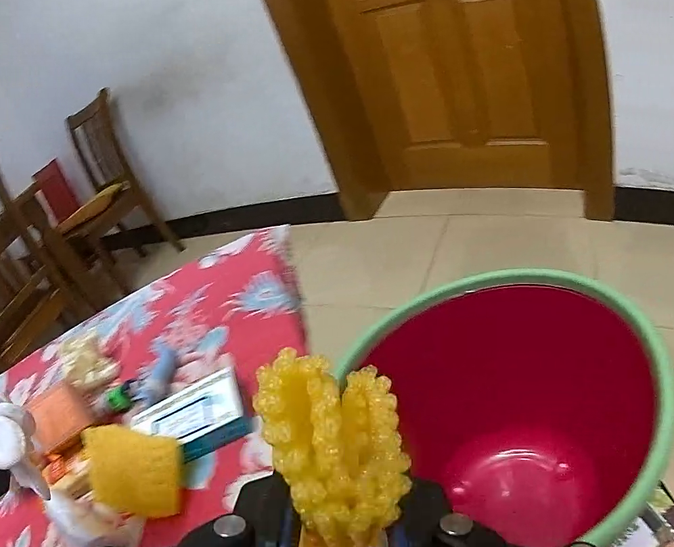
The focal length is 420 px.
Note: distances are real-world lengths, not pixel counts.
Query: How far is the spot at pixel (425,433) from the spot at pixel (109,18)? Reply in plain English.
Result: Close to 1.95 m.
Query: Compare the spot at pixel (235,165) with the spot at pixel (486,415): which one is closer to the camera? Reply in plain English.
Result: It looks like the spot at pixel (486,415) is nearer.
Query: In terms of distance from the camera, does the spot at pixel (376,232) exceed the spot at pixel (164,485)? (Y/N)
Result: Y
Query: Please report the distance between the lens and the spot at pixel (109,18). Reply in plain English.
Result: 1.36 m from the camera.
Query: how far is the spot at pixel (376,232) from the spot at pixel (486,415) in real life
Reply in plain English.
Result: Just about 1.14 m.
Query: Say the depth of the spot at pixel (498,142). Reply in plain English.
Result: It's 1.39 m away.
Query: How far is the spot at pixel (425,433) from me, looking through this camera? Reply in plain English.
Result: The depth is 0.40 m.
